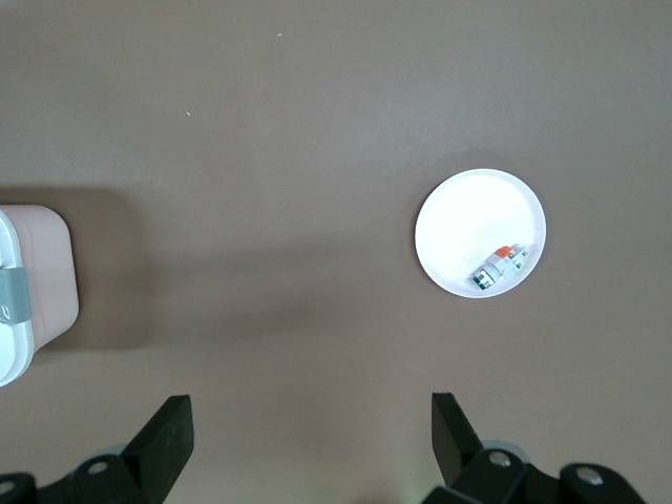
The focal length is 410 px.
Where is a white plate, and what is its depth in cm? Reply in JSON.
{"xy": [481, 210], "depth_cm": 57.9}
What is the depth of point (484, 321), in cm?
61.4
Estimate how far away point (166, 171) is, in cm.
58.7
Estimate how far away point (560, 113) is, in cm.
55.6
